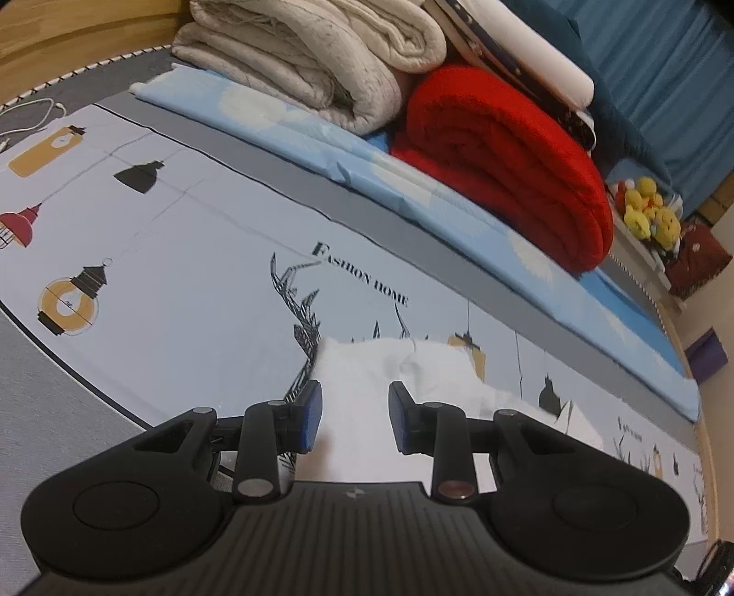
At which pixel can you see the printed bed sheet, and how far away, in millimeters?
[184,284], 285 millimeters

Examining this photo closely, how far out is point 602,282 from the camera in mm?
840

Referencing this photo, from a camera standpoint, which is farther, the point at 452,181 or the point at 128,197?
the point at 452,181

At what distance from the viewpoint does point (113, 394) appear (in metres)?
0.203

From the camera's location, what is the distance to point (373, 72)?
1.657ft

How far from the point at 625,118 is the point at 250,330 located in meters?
0.959

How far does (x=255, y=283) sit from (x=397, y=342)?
0.482 ft

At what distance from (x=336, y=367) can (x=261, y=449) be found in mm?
220

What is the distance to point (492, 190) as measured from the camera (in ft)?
2.088

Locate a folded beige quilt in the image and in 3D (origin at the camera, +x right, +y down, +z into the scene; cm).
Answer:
(303,59), at (-10.2, -46.7, 52.5)

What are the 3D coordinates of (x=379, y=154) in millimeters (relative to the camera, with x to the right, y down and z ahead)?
(39, -262, 559)

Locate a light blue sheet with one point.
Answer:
(414, 196)

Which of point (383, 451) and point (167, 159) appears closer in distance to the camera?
point (383, 451)

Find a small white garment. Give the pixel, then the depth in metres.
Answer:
[368,390], 0.291 metres

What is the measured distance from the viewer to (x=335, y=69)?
508mm

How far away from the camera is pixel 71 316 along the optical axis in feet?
0.698

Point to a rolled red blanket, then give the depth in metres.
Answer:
[505, 161], 0.575 metres

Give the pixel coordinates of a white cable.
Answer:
(51, 109)

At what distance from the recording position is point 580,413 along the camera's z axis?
0.437 meters

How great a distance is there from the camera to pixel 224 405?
0.792ft

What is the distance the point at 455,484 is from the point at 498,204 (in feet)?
2.265

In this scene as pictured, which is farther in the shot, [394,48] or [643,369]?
[643,369]

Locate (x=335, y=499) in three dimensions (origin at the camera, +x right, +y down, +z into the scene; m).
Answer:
(-0.004, 0.037, 0.059)
